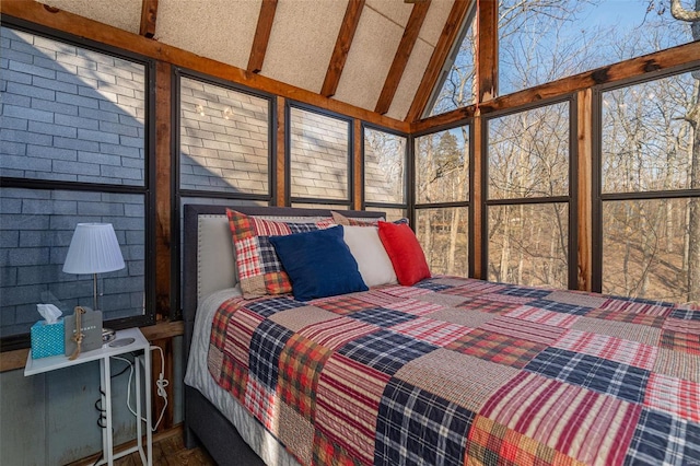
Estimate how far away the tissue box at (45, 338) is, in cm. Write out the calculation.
Endpoints: (42, 320), (42, 358)
Real size ≈ 17.2 cm
Size in pixels = 358 − 320 = 38 px
Focal length ≈ 340 px
Distance from the camera = focal length × real size ÷ size in pixels = 340 × 17.2 ÷ 38 = 153.9 cm
